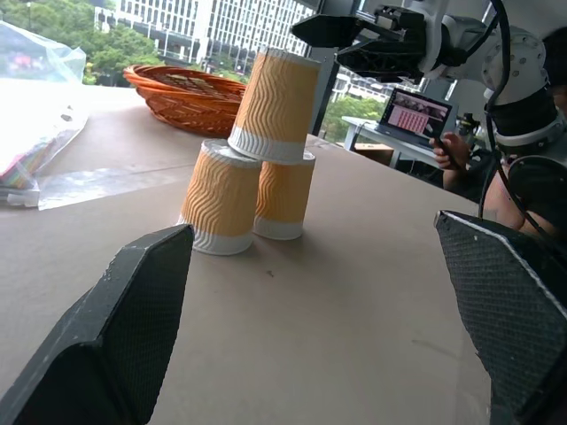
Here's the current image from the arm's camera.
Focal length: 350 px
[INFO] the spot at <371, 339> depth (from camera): 26 centimeters
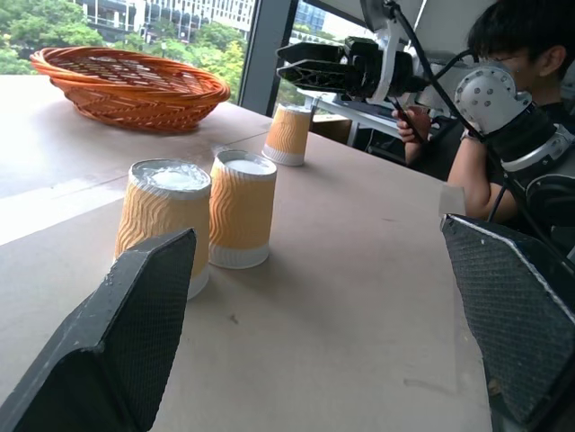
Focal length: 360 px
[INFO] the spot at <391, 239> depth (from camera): 42 centimeters
